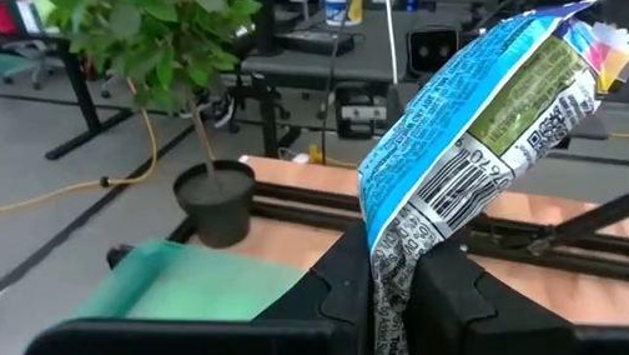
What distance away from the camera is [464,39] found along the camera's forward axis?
1.137ft

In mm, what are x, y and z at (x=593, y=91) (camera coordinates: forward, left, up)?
(79, -57, 17)

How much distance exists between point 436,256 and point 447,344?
19 mm

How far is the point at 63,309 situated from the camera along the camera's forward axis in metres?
1.645

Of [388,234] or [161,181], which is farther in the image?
[161,181]

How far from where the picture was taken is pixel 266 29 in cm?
94.3

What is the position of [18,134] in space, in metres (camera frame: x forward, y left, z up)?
(3.011, 2.164, 0.315)

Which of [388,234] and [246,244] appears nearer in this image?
[388,234]

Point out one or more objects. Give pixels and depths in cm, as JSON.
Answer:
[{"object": "wrapper", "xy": [392, 253], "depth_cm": 8.4}]

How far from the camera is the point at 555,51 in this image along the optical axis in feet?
0.257

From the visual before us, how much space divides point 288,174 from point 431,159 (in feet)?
2.313

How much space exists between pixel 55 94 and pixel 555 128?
4.370 m

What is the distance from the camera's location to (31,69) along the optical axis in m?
4.064

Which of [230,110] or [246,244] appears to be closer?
[246,244]

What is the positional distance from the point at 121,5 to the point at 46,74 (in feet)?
14.967

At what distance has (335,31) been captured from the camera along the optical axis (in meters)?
1.047

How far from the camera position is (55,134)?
300.0 cm

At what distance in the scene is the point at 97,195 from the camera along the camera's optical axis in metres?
2.313
